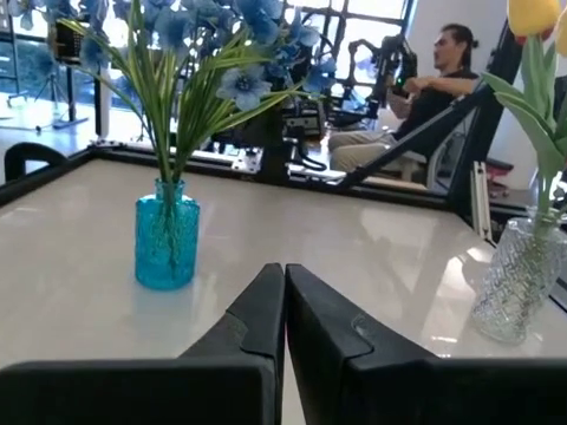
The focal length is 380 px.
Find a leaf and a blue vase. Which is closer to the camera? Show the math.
Leaf: at (547, 152), depth ≈ 31.1 cm
Blue vase: at (167, 208), depth ≈ 37.5 cm
Comparison: 31.1 < 37.5
Closer to the camera: leaf
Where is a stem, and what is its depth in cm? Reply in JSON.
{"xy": [566, 111], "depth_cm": 30.3}
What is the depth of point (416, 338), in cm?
37.6
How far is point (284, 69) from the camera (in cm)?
27.9
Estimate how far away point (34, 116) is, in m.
4.326
